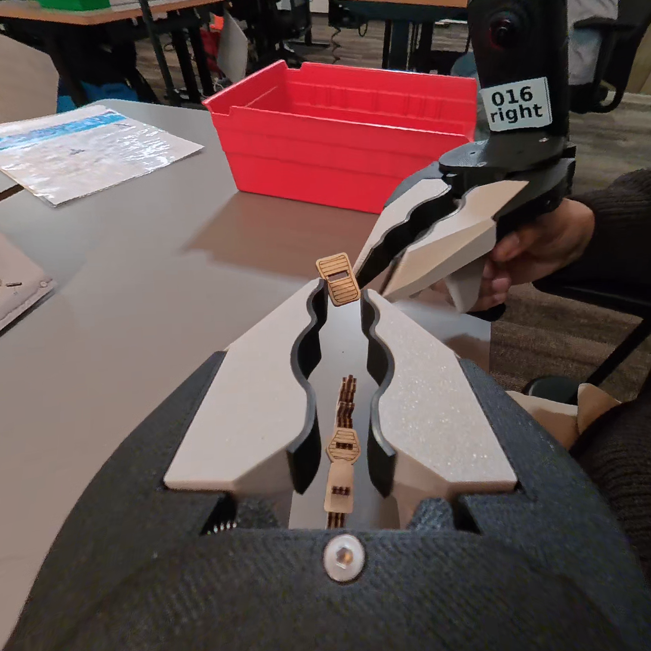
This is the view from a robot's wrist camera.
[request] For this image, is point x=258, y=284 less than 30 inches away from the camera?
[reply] yes
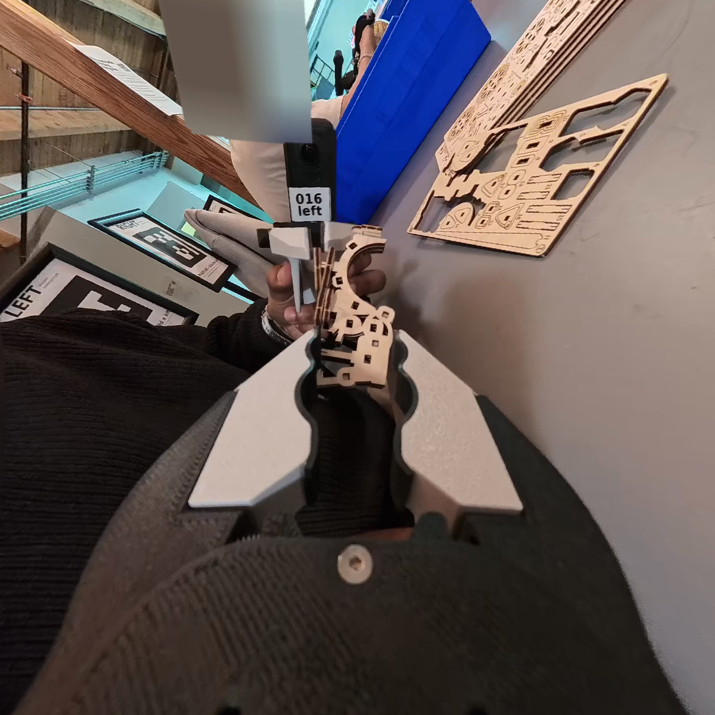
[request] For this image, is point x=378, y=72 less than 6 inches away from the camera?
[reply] no
